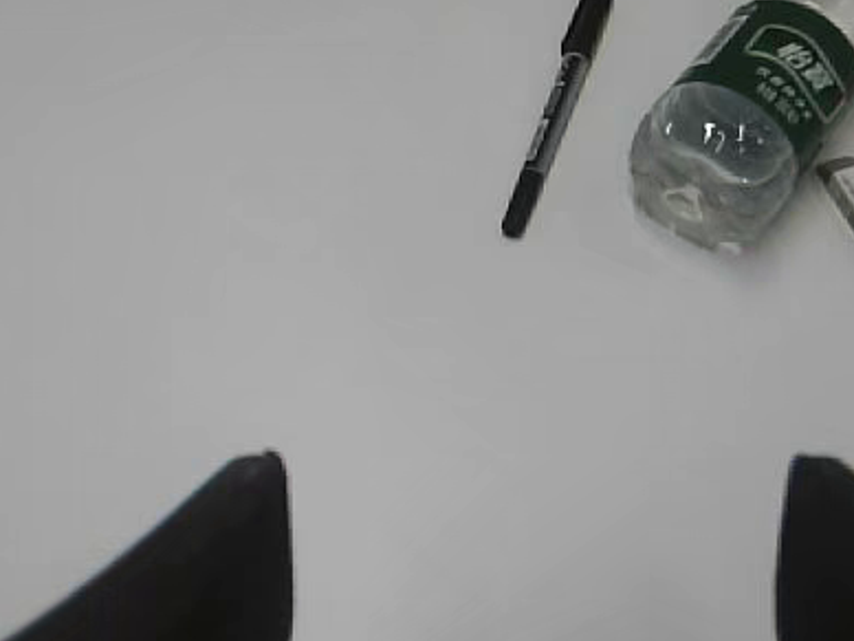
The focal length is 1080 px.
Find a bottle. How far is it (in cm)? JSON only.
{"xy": [720, 150], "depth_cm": 37.8}
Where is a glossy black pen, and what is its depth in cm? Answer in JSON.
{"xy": [593, 7], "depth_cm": 46.5}
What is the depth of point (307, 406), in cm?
36.9
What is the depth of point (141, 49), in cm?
46.0
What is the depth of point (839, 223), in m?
0.417
